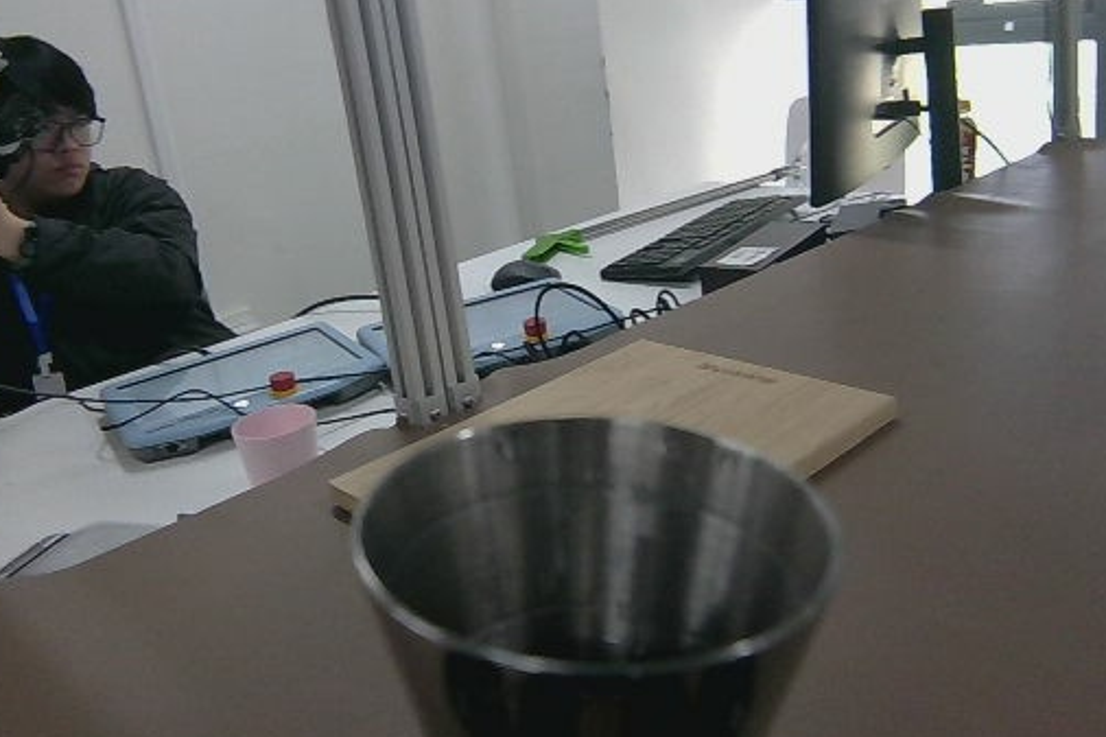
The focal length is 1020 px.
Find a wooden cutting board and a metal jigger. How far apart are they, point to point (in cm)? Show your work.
Wooden cutting board: at (794, 418), depth ≈ 70.8 cm
Metal jigger: at (602, 591), depth ≈ 11.8 cm
Gap in the image plane ≈ 20.6 cm
Depth gap = 70.8 - 11.8 = 59.0 cm
Straight-line distance = √(gap in the image plane² + depth gap²) = √(20.6² + 59.0²) = 62.5 cm
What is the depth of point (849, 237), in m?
1.193
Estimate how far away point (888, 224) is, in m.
1.222
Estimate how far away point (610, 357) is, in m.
0.867
